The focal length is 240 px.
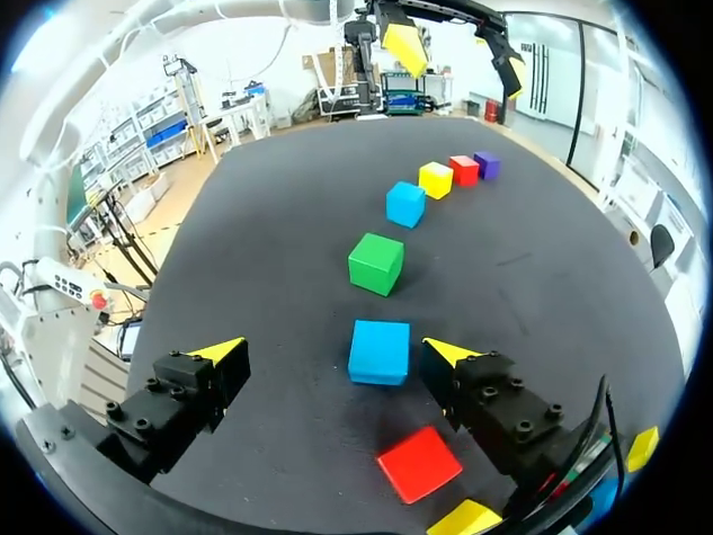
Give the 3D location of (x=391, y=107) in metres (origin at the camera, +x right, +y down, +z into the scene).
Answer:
(0.614, -2.622, 3.255)

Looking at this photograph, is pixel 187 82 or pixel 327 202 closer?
pixel 327 202

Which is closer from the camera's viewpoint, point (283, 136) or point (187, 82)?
point (283, 136)

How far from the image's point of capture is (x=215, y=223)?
0.26 metres

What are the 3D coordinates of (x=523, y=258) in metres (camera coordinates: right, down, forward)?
(0.160, -0.007, 0.188)

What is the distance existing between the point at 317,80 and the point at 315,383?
13.853ft

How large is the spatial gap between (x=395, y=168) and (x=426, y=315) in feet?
0.75

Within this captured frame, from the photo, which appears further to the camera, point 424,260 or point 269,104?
point 269,104

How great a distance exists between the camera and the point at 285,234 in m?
0.23

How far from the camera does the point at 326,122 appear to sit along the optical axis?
313.4 centimetres

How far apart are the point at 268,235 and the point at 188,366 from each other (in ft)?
0.61

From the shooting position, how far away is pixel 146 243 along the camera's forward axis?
1560 millimetres

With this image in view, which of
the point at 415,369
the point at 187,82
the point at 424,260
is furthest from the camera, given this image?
the point at 187,82

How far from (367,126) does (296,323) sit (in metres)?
0.46

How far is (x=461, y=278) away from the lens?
17.9cm

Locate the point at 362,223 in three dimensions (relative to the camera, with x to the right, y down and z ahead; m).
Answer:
(0.006, -0.043, 0.232)

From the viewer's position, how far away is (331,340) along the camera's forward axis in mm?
153

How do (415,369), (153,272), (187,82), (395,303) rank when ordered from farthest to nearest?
(187,82), (153,272), (395,303), (415,369)

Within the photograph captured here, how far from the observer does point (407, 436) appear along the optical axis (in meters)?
0.11

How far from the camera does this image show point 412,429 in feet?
0.36

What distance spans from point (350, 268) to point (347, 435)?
112 mm

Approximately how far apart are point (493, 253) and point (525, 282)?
0.134 feet

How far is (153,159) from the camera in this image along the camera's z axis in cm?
286.7
